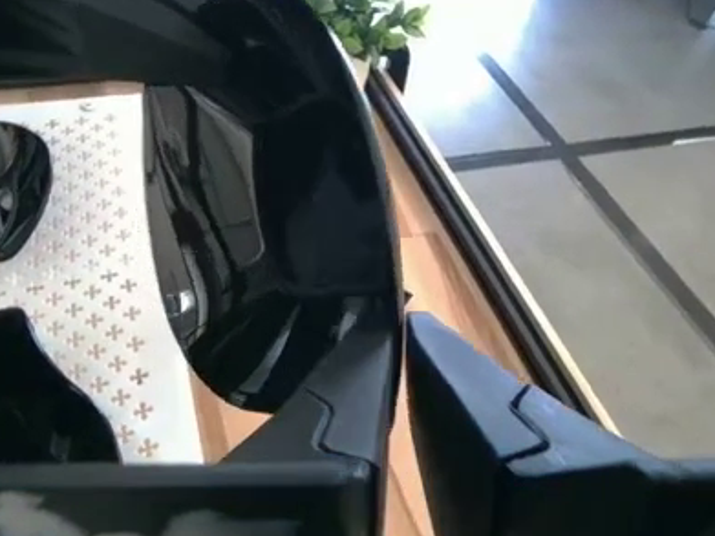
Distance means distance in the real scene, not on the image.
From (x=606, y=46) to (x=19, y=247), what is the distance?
9.529ft

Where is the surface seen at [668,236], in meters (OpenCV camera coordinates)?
(0.975, -0.098, 1.862)

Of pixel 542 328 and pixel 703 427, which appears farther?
pixel 703 427

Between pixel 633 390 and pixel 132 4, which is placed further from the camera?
pixel 633 390

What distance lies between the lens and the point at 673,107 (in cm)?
238.5

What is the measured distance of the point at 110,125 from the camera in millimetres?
346

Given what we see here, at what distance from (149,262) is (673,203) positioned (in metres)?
2.06

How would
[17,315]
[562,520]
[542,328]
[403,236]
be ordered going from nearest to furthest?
[562,520] < [17,315] < [542,328] < [403,236]

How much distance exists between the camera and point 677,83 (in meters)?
2.51

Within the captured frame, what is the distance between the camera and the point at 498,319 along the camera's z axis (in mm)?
485

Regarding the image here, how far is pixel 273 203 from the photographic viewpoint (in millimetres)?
143

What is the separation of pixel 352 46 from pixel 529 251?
4.248ft

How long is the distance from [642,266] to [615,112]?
0.82 meters

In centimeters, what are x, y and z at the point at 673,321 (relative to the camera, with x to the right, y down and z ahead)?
(86.6, 14.4, 163.5)

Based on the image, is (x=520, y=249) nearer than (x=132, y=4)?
No

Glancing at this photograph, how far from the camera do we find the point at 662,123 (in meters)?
2.29

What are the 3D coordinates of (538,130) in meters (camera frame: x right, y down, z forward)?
(0.657, -0.498, 2.143)

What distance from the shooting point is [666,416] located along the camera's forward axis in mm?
1434

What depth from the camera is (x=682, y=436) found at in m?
1.41

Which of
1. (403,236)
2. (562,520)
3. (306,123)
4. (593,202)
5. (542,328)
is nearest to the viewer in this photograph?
(562,520)

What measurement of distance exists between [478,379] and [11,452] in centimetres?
20.1

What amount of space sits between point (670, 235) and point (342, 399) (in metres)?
2.05

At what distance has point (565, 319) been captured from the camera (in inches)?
62.40
